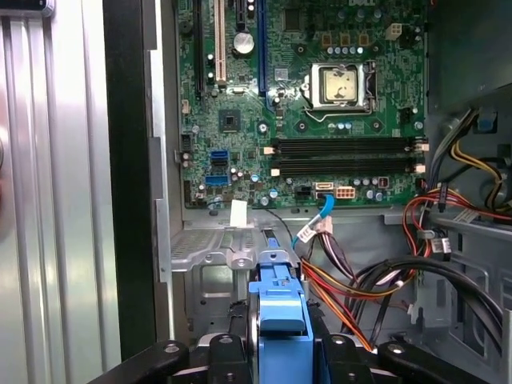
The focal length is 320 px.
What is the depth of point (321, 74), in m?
0.310
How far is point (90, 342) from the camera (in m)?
0.341
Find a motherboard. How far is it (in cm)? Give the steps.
Pixel: (302, 91)
Endpoints: (180, 104), (423, 104)
Span in the image = 423 - 180 = 243 px
Actual span ~ 24.4 cm
Distance from the camera = focal length * actual span / span in the image = 320 * 24.4 / 243 = 32.1 cm
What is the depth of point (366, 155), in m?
0.317
